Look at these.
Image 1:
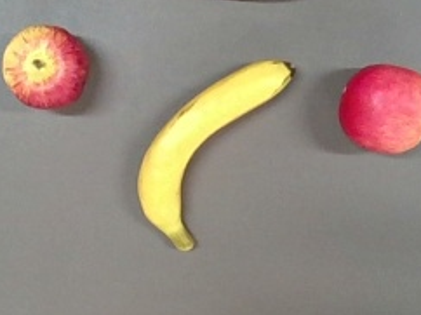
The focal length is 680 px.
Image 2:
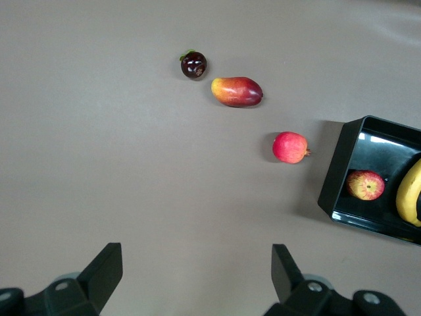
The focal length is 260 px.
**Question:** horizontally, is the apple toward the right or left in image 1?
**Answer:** left

